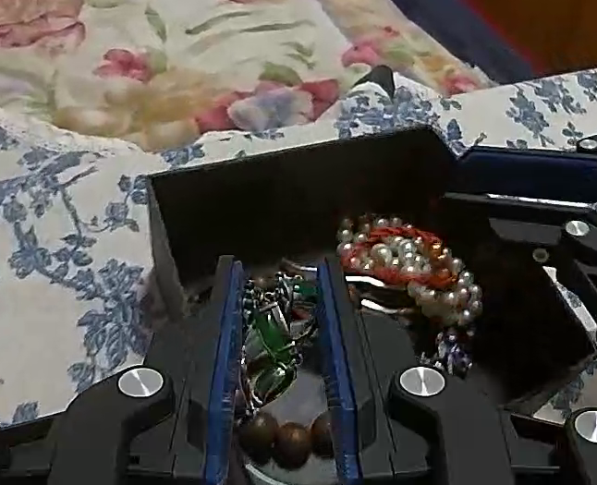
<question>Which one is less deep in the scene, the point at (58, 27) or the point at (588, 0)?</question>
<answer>the point at (58, 27)</answer>
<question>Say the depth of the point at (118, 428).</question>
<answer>74 millimeters</answer>
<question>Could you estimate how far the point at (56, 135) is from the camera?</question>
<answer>652 millimeters</answer>
